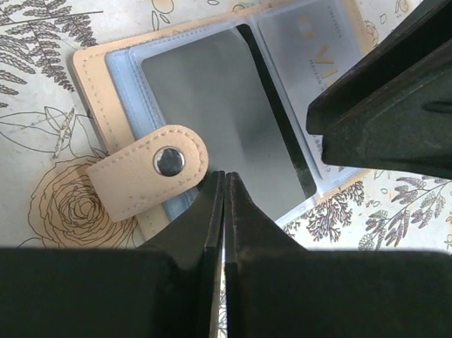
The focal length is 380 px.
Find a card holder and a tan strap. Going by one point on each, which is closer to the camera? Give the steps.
Card holder: pixel (222, 76), depth ≈ 16.9 cm
Tan strap: pixel (133, 187), depth ≈ 13.0 cm
Depths: 13.0 < 16.9
Closer: tan strap
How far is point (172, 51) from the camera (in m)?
0.159
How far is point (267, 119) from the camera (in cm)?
17.9
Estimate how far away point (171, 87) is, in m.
0.156
